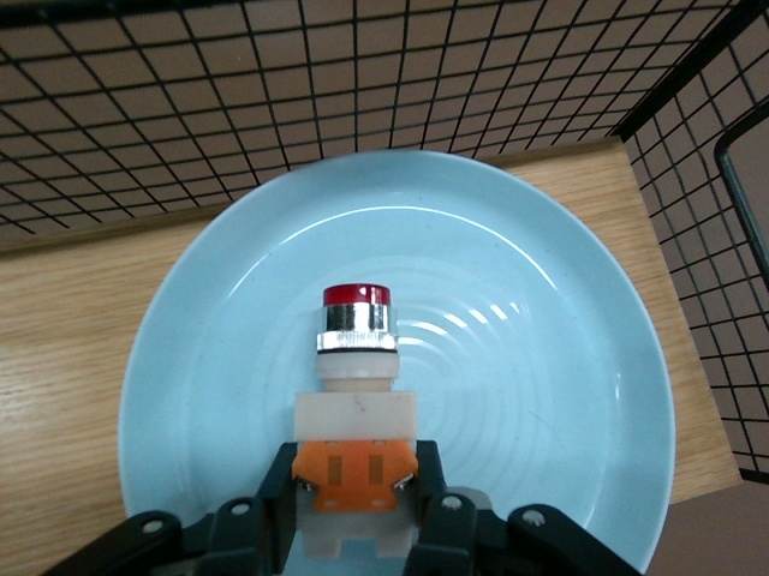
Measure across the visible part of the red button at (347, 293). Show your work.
Real span ~ 2.3 cm
Opposite edges: (323, 294), (389, 293)
Span in pixels = sqrt((389 - 323)**2 + (294 - 293)**2) = 66 px
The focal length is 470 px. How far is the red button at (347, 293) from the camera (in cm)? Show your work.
Distance from the camera = focal length * real span / span in pixels = 470 * 2.3 / 66 = 16.4 cm
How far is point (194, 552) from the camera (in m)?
0.107
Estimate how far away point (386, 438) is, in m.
0.145
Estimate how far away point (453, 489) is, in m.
0.153
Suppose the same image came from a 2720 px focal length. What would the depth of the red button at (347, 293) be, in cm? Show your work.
Distance from the camera = focal length * real span / span in pixels = 2720 * 2.3 / 66 = 94.8 cm
